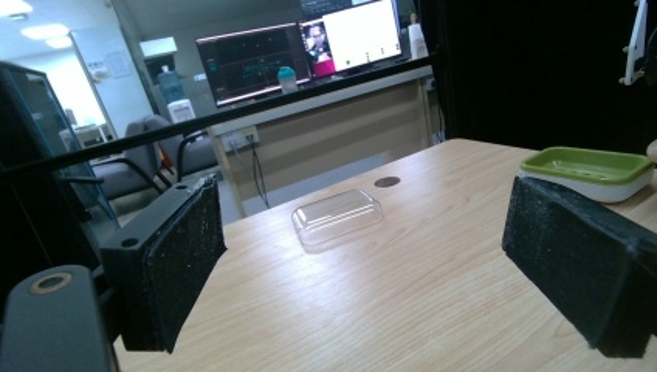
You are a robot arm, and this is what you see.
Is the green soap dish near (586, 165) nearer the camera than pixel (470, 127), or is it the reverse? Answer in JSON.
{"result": "green soap dish near (586, 165)"}
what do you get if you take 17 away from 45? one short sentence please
45 minus 17 is 28.
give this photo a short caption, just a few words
robot gripper above a wooden table
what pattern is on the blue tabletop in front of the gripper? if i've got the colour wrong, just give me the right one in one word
beige
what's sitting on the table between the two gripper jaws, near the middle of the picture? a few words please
a clear plastic container or lid
